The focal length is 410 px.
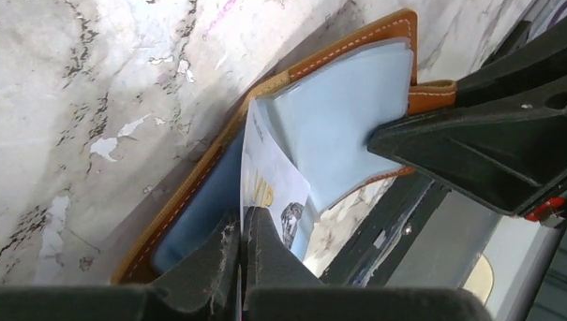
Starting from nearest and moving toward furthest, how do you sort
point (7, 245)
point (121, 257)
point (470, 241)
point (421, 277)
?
point (7, 245) → point (121, 257) → point (421, 277) → point (470, 241)

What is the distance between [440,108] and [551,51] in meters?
0.05

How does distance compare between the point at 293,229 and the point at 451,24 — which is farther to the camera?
the point at 451,24

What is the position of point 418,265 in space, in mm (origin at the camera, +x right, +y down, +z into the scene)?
(152, 119, 461)

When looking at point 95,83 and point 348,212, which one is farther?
point 348,212

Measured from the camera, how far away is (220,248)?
0.10m

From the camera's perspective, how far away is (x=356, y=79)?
179 millimetres

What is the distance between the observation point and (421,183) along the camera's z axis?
0.37m

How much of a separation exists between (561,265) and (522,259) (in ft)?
0.60

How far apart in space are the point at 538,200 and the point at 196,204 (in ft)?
0.53

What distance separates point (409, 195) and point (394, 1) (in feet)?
0.59

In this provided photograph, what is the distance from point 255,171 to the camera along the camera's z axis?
155 mm

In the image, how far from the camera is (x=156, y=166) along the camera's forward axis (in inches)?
5.27

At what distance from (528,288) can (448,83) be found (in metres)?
2.44

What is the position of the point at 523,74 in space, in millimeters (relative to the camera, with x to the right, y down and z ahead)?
(109, -39, 189)

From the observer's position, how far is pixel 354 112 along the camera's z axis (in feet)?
0.63

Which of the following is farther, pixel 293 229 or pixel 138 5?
pixel 293 229

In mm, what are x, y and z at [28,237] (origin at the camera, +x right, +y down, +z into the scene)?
(-70, 21, 108)

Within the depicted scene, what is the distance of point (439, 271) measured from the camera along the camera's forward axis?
1.883ft

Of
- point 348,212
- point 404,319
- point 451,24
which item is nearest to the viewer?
point 404,319

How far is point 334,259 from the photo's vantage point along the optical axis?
28.0 centimetres

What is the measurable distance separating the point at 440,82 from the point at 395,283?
0.875ft

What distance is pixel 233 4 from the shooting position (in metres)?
0.14
